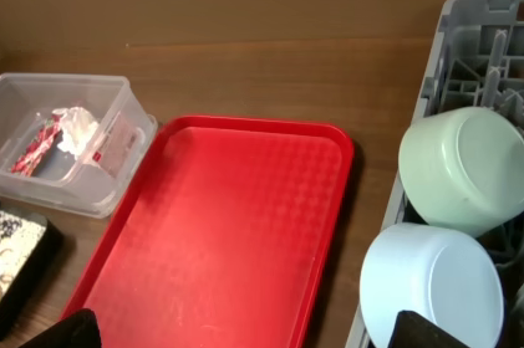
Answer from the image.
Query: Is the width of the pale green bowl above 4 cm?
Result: Yes.
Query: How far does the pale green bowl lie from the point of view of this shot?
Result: 31.5 cm.
